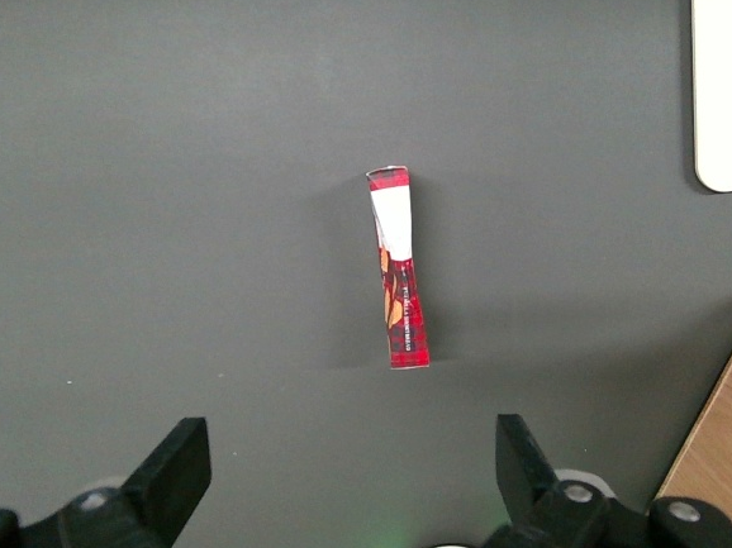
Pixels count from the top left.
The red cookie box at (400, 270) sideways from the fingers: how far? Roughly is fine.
right by 30 millimetres
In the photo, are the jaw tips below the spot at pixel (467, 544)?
no
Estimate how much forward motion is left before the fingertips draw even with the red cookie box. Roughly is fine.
approx. 341 millimetres
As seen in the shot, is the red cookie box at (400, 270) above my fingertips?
yes
